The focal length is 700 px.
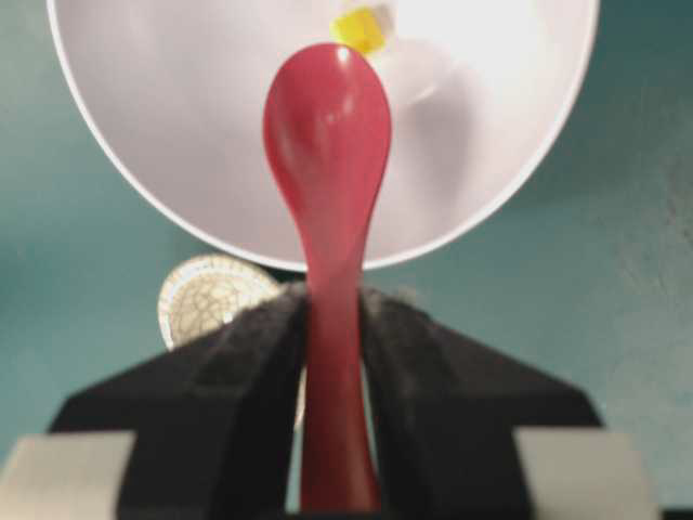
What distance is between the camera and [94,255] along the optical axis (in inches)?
12.42

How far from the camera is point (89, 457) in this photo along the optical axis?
0.236ft

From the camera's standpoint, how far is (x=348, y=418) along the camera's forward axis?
14.8 centimetres

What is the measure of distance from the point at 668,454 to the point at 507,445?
0.256 metres

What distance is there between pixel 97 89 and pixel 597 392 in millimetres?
219

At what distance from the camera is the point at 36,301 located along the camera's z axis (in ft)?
1.108

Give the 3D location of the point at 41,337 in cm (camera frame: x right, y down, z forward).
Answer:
(-14.9, 3.3, 34.8)

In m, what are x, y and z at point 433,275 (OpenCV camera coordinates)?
(0.036, 0.002, 0.280)

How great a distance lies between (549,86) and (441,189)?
1.67 inches

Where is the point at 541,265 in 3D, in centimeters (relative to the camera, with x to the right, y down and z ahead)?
(7.6, -0.2, 26.6)

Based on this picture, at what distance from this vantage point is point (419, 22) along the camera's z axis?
216 millimetres

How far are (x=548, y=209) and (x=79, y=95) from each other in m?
0.162

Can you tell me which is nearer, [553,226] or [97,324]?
[553,226]

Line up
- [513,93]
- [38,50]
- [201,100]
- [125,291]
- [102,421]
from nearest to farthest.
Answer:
[102,421] < [513,93] < [201,100] < [38,50] < [125,291]

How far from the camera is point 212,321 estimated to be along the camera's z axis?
0.964ft

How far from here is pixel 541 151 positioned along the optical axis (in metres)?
0.175

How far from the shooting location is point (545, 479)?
70mm

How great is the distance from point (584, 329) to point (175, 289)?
0.526 ft

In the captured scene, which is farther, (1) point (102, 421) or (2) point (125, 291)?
(2) point (125, 291)

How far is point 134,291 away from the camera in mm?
321

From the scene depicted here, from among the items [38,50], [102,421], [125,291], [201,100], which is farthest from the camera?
[125,291]

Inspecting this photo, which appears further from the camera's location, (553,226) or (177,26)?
(553,226)

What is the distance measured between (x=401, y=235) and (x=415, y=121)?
0.041 meters
